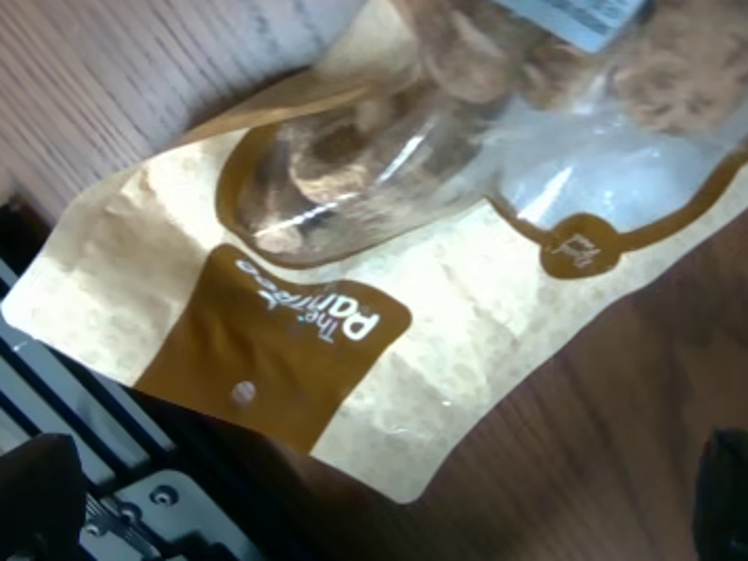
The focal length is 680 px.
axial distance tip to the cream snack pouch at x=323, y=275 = 0.10 m
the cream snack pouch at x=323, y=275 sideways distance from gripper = 0.01 m to the left
